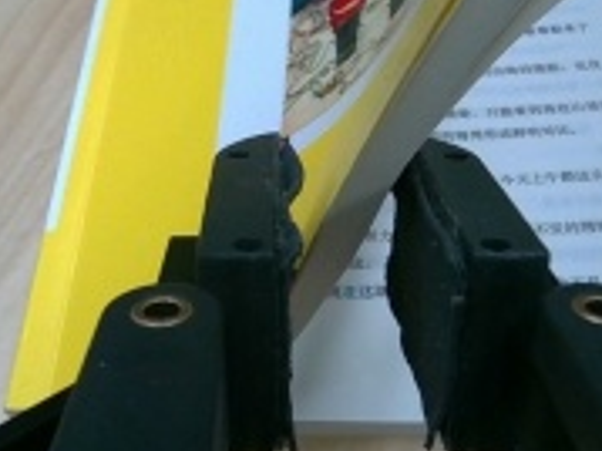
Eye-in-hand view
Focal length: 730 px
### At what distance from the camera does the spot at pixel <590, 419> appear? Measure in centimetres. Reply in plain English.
The image puts the spot at pixel <590, 419> at a depth of 6.4 cm.

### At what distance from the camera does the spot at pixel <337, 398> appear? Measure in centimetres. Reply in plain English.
The image puts the spot at pixel <337, 398> at a depth of 14.6 cm.

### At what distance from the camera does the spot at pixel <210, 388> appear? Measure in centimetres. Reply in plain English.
The image puts the spot at pixel <210, 388> at a depth of 6.5 cm.

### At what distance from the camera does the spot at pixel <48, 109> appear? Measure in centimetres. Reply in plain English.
The image puts the spot at pixel <48, 109> at a depth of 19.2 cm.

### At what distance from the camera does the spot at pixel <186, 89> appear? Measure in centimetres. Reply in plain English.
The image puts the spot at pixel <186, 89> at a depth of 19.1 cm.

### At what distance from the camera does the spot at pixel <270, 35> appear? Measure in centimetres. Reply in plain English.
The image puts the spot at pixel <270, 35> at a depth of 19.9 cm.

